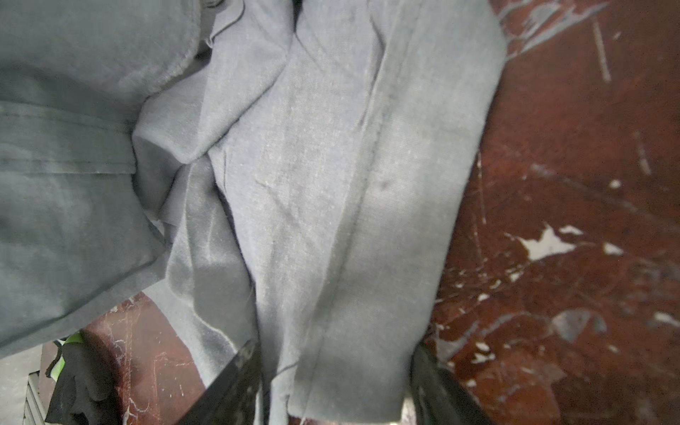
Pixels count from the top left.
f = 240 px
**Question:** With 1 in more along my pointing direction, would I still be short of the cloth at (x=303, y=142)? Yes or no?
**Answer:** yes

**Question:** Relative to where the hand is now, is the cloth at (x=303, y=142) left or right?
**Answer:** Going by the photo, left.

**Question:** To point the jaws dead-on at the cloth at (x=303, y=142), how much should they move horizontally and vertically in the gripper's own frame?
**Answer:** The gripper should go 0.4 in left and 2.6 in up.

